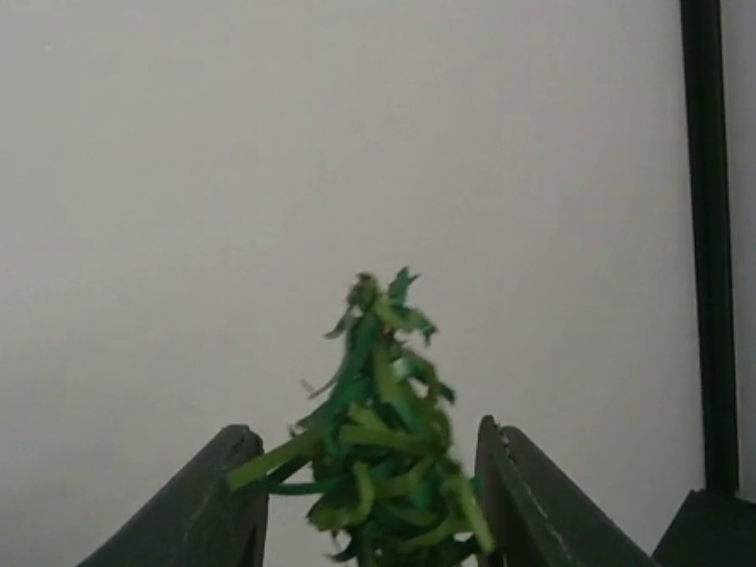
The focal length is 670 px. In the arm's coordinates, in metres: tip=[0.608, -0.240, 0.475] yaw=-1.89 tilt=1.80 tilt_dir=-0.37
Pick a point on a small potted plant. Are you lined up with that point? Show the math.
Small potted plant: at (398, 506)
Where the gripper would land if lowered straight down: (373, 460)
Gap right in the image ≈ 0.003 m
Gap up in the image ≈ -0.009 m
Image right, in the arm's axes = (cos(yaw), sin(yaw)) = (cos(-1.89), sin(-1.89)) = (-0.314, -0.949)
Image up, in the arm's axes = (-sin(yaw), cos(yaw)) = (0.949, -0.314)
Move = gap right * image right + gap up * image up = 0.003 * (-0.314, -0.949) + (-0.009) * (0.949, -0.314) = (-0.009, 0.000) m
Goal = tip + move = (0.608, -0.240) + (-0.009, 0.000) = (0.599, -0.240) m
Distance to move = sqrt((-0.009)^2 + 0.000^2) = 0.009 m
Lined up (within 0.02 m)? 0.009 < 0.02, so yes
